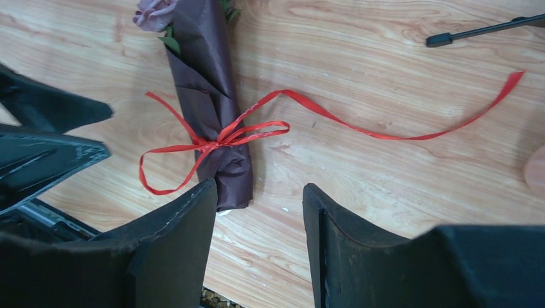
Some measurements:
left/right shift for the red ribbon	4 cm left.
